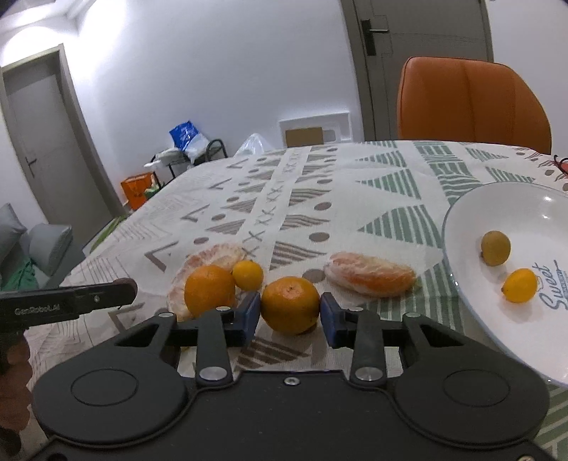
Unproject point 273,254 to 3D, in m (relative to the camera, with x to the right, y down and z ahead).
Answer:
(-0.016, 0.018, 0.235)

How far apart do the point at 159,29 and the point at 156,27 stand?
0.164ft

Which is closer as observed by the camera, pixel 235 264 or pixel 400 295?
pixel 400 295

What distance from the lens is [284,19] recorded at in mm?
1199

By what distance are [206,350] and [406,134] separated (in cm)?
59.7

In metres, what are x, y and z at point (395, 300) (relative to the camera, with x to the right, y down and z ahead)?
(0.071, 0.046, 0.169)

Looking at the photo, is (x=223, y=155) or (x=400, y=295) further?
(x=223, y=155)

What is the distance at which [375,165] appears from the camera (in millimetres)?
339

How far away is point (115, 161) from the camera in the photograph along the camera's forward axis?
2.204 metres

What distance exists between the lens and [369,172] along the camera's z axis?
32.4 cm

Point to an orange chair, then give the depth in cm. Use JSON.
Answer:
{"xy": [472, 103], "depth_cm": 51.8}

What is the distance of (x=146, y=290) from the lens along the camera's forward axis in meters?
0.232

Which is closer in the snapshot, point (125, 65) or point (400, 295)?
point (400, 295)

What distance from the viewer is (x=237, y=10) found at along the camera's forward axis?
3.936 feet

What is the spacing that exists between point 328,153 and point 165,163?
1.818 meters

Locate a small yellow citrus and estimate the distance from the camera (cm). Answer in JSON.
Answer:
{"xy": [247, 275], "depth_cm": 20.0}

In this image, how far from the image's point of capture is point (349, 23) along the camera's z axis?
1124 mm

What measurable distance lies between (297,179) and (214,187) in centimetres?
14.4

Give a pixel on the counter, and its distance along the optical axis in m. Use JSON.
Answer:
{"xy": [320, 184], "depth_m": 0.310}

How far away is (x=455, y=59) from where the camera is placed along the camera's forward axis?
50.6 centimetres
